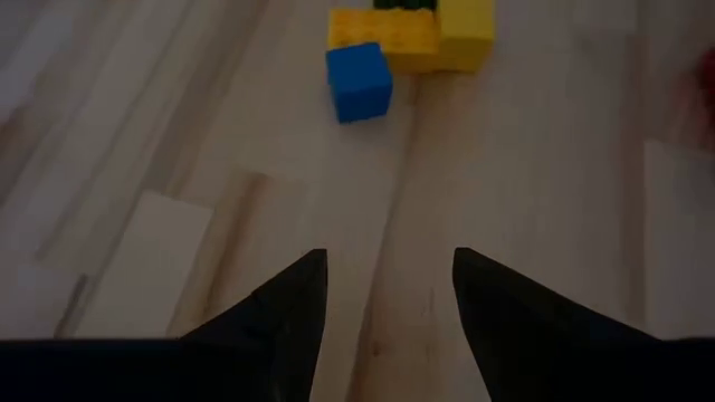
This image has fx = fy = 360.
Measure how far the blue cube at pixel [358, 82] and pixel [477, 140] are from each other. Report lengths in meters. Around 0.078 m.
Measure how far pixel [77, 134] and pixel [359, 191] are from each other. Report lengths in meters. Around 0.169 m.
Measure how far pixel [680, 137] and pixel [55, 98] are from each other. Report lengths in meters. Around 0.379 m.
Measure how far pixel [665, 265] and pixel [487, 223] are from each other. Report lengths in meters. Around 0.096 m.
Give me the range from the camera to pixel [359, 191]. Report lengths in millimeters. Roughly 201 mm.
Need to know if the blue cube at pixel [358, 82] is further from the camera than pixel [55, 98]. No.
